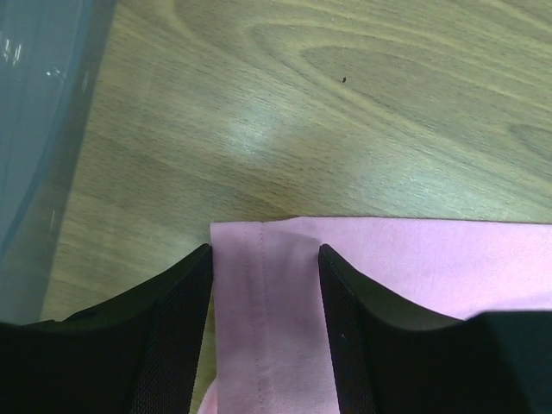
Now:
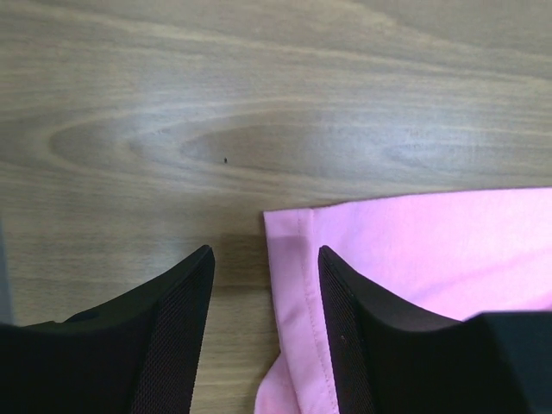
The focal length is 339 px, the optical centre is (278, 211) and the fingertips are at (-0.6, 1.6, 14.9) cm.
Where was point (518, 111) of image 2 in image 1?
out of view
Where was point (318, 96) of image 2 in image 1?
[463, 44]
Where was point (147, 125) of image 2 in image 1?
[278, 16]
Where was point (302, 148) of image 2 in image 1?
[428, 95]
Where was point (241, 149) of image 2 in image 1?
[364, 73]
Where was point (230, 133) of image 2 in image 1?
[359, 52]
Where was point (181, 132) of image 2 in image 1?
[309, 35]
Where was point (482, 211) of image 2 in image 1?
out of view
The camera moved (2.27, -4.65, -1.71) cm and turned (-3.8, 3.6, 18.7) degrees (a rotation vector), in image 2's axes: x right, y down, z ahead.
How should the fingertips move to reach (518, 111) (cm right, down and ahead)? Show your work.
In image 1: out of view, so can't triangulate
Depth ≈ 16.9 cm
Right of the camera ≈ 12.2 cm
Down from the camera ≈ -5.1 cm
From the fingertips = (right, down, depth) - fingertips = (12.2, -5.1, 16.9) - (-0.6, 1.6, 14.9) = (12.8, -6.7, 2.0) cm
If I closed now, would that point be between the fingertips? no
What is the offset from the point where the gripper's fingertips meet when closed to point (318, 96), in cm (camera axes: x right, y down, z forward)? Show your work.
In image 1: (463, 44)
Lens distortion: small
Corrected for the turn = (463, 44) rotated by (3.8, -3.6, -18.7) degrees = (377, -28)
Shift in y = -28 - 96 = -124 px
Pixels from centre = -28 - 211 = -239 px
Depth = (focal length · move down - pixels from centre · move ahead) / shift = (339 · (-4.65) - (-239) · (-1.71)) / (-124) = (-1576.35 - 408.69) / (-124) = -1985.04 / (-124) = 16.0 cm
Right of the camera = (x - centre x) · depth / focal length = (318 - 278) · 16.0 / 339 = 1.9 cm
Down from the camera = (y - centre y) · depth / focal length = (96 - 211) · 16.0 / 339 = -5.4 cm
From the fingertips = (right, down, depth) - fingertips = (1.9, -5.4, 16.0) - (-0.6, 1.6, 14.9) = (2.5, -7.0, 1.1) cm
If I closed now, would that point be between the fingertips? no
